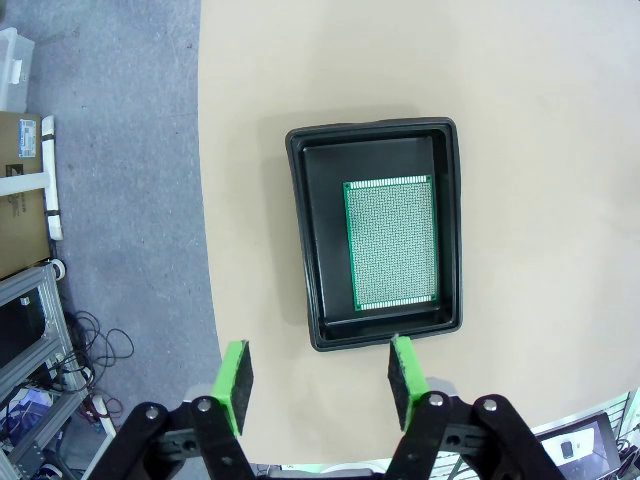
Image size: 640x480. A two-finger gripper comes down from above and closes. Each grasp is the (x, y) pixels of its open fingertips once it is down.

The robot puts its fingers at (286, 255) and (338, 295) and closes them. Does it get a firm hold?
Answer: No

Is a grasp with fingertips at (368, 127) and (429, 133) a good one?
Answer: No

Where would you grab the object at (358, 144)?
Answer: [[290, 246], [329, 241]]

